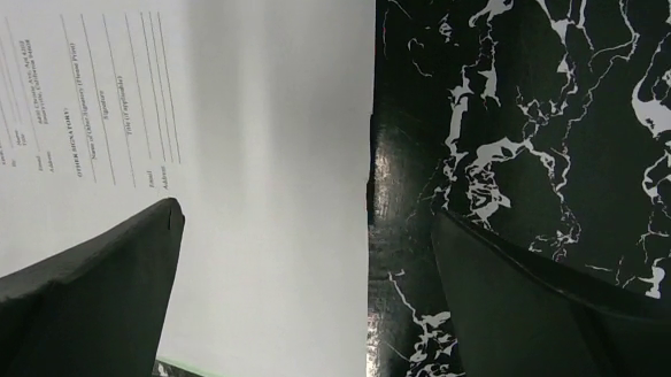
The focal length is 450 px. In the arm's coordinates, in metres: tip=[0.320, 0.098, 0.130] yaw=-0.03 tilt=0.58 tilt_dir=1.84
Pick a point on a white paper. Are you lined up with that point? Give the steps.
White paper: pixel (192, 67)
Spot straight below the gripper: (343, 130)
Offset right in the picture: about -0.089 m
Offset up in the picture: about 0.035 m
Picture right, in the arm's axes = (cos(yaw), sin(yaw)) = (cos(-0.03), sin(-0.03)) = (1.000, -0.030)
Picture up, in the arm's axes = (-sin(yaw), cos(yaw)) = (0.030, 1.000)
Move = offset right * picture right + offset up * picture up = -0.089 * (1.000, -0.030) + 0.035 * (0.030, 1.000) = (-0.088, 0.038) m
Goal = tip + move = (0.320, 0.098) + (-0.088, 0.038) = (0.232, 0.136) m
Length of the move = sqrt((-0.088)^2 + 0.038^2) = 0.096 m
Lined up (within 0.02 m)? 0.096 >= 0.02, so no
